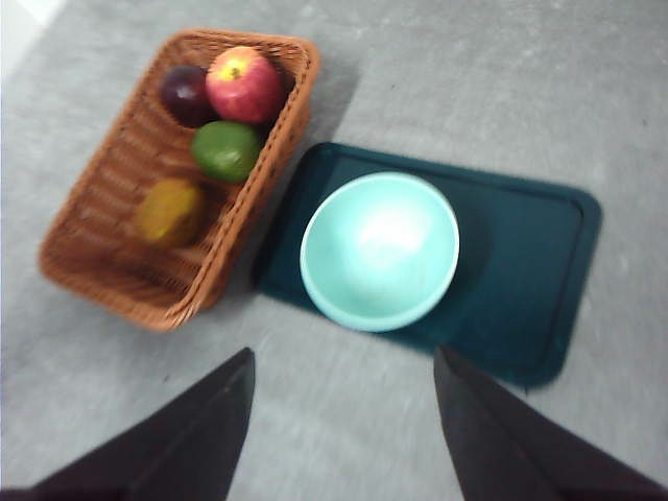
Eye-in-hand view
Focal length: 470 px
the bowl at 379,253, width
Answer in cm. Somewhere near 11.7 cm.
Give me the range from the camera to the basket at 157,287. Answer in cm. 44.8 cm or so.
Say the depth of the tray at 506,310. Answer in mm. It's 360 mm away.
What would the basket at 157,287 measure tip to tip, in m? I'd say 0.295 m.
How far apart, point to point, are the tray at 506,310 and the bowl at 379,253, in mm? Somewhere around 112 mm.
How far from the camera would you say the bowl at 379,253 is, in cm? Somewhere near 40.3 cm.
